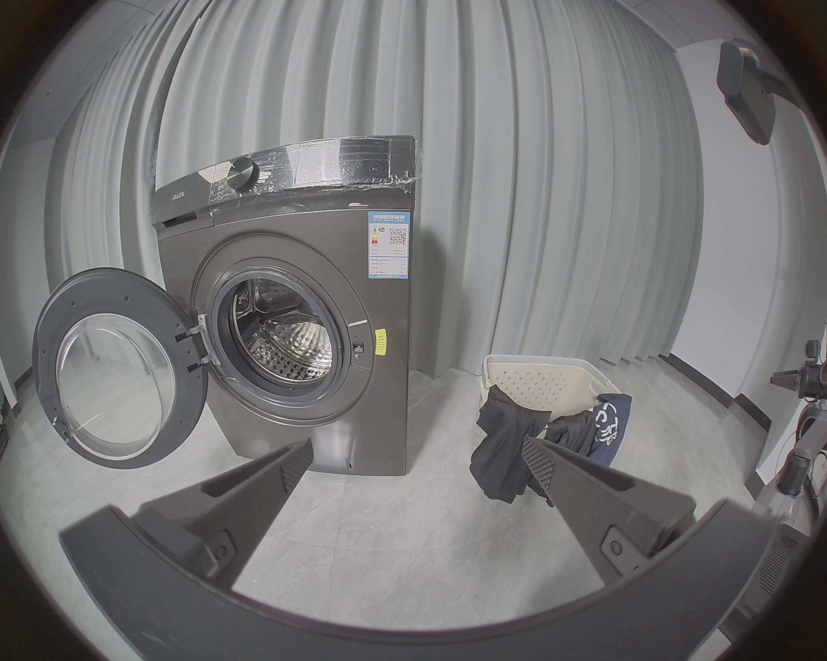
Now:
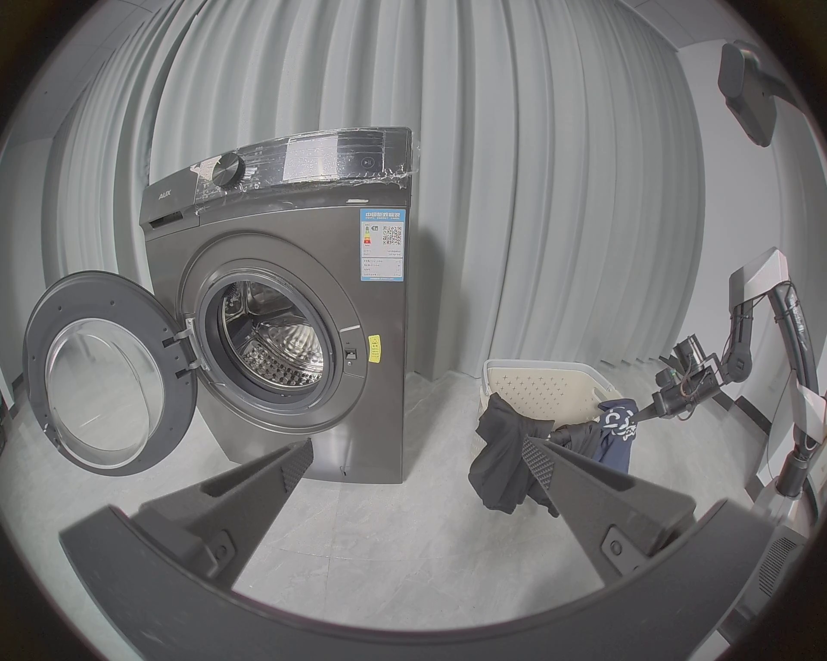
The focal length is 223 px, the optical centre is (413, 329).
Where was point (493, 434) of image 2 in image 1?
[493, 424]
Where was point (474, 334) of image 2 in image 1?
[474, 332]
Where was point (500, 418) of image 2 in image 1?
[499, 409]
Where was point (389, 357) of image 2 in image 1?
[394, 352]
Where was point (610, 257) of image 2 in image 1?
[608, 256]
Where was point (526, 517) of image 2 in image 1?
[526, 508]
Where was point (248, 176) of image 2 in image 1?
[262, 180]
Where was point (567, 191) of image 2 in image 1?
[566, 192]
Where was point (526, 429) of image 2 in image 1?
[524, 419]
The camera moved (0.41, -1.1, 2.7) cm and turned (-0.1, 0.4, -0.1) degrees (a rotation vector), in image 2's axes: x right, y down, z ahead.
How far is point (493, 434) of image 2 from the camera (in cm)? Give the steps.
Match in image 1: (493, 424)
Lens distortion: too large to triangulate
Estimated depth ≈ 43.6 cm
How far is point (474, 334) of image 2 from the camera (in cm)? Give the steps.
Match in image 1: (474, 332)
Lens distortion: small
Without the rotation = (474, 332) rotated by (0.1, -0.4, 0.1) degrees = (472, 332)
Parallax in x = 472 − 474 = -2 px, too small to triangulate
Estimated depth ≈ 105.0 cm
